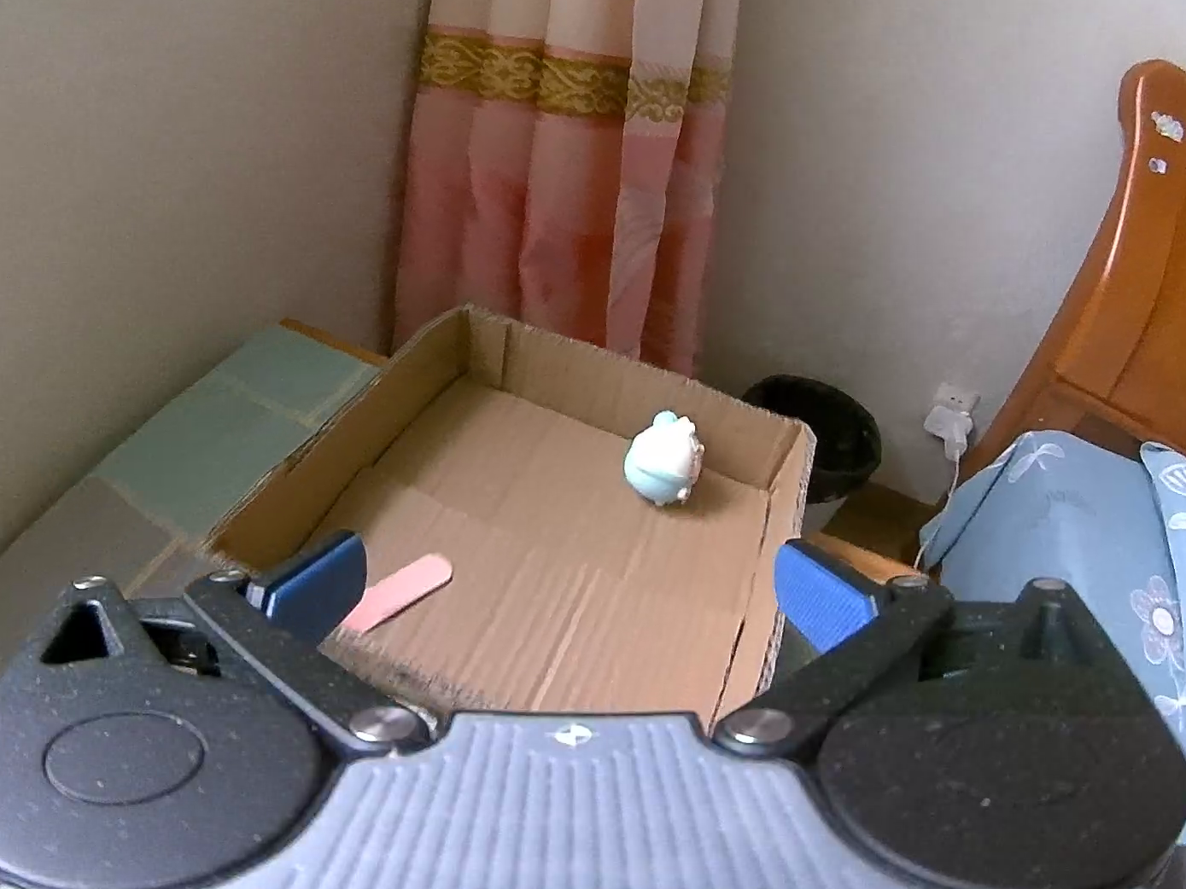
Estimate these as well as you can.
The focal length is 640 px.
1. Does the pink strip have to shift right or left so it's in the horizontal middle of the photo?
Right.
2. Determine if the small blue-and-white plush toy sits right or left of the pink strip in the picture.
Right.
3. Would the gripper, opening to 3 cm, be wide enough for the small blue-and-white plush toy?
No.
